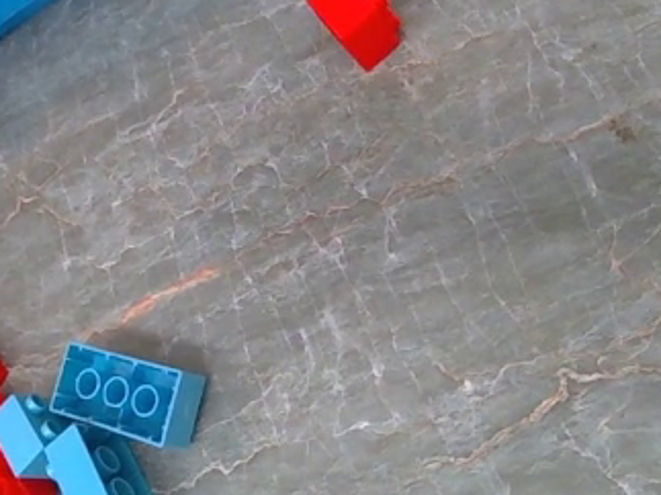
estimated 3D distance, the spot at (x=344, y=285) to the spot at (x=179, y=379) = 0.08m.
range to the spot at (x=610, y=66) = 0.31m.
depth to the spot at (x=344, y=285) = 0.33m.
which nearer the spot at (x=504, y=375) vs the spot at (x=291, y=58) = The spot at (x=504, y=375).
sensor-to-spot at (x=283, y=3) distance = 0.38m.
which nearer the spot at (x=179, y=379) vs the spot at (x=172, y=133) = The spot at (x=179, y=379).
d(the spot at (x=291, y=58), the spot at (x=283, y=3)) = 0.03m.
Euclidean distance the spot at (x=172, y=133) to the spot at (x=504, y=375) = 0.20m.
